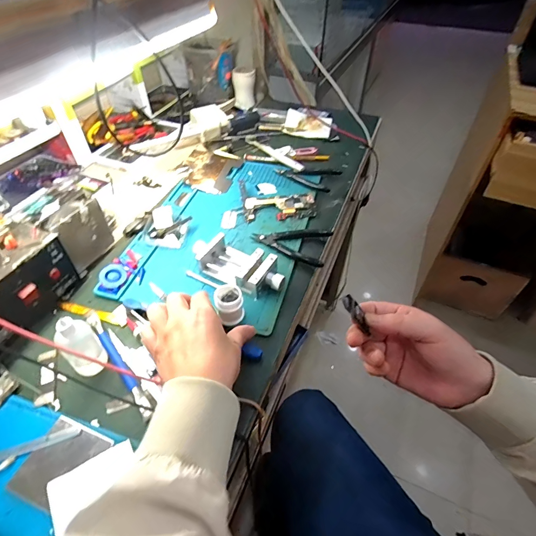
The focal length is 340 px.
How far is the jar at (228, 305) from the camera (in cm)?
42.5
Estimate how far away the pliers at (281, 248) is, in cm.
52.2
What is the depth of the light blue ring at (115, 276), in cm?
46.9
